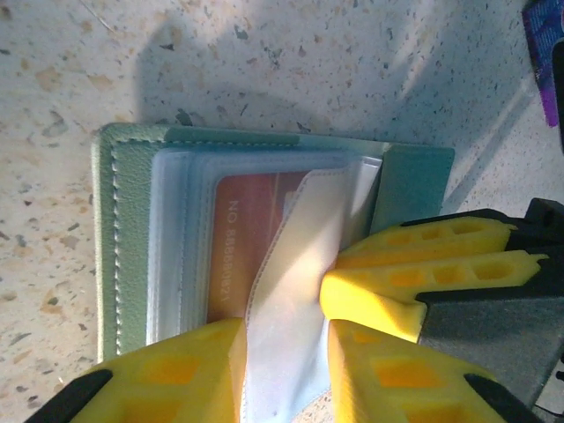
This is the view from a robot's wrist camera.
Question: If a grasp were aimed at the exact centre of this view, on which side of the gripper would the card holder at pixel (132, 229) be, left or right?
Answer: left

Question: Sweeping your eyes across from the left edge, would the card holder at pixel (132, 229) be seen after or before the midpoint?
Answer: before

